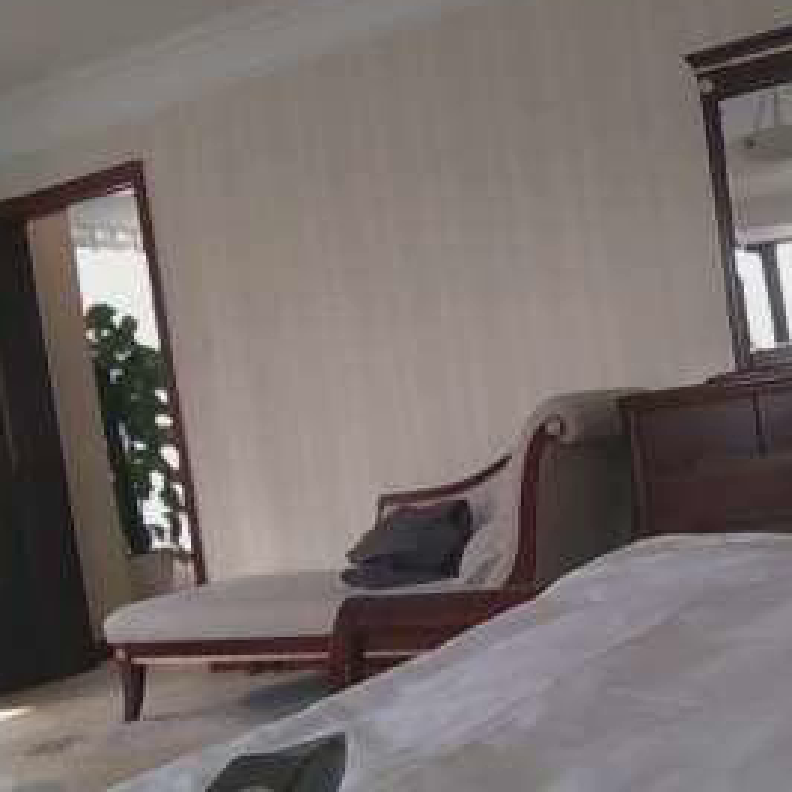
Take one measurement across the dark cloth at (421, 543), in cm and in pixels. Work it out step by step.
Real span ≈ 40.5 cm
Edge pixels: (349, 554), (469, 536)
Span in pixels = √((469 − 349)² + (554 − 536)²) = 121 px
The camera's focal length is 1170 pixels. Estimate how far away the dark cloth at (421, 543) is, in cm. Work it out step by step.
Depth = focal length × real span / span in pixels = 1170 × 40.5 / 121 = 391.6 cm
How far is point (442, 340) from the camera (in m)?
4.188
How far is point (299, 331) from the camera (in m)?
4.452
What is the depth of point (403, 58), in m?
4.106
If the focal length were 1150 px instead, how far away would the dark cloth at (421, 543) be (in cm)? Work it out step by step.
Depth = focal length × real span / span in pixels = 1150 × 40.5 / 121 = 384.9 cm
